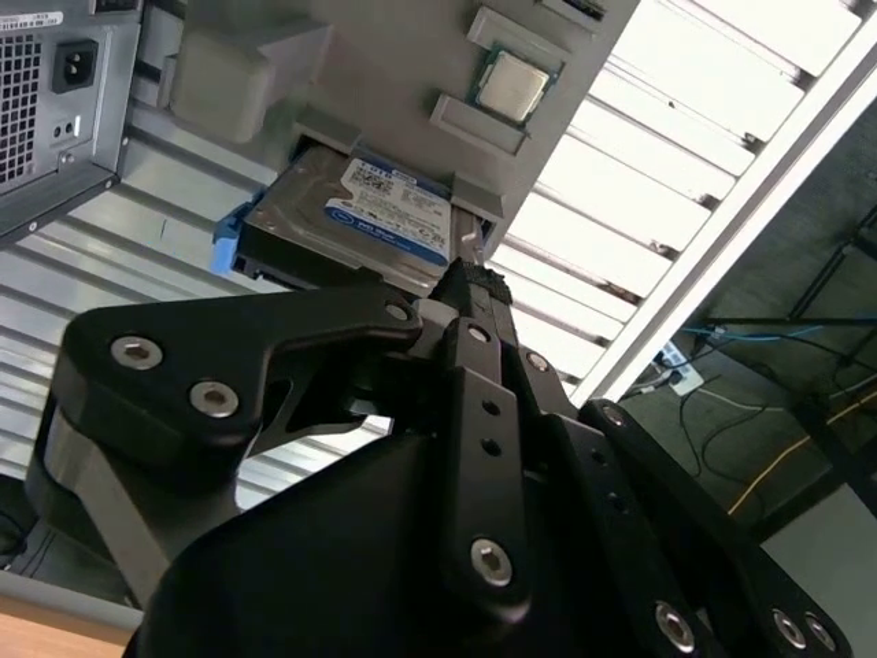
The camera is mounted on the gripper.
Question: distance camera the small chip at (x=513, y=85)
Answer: About 29.7 centimetres.

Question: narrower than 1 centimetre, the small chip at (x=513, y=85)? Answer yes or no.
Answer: no

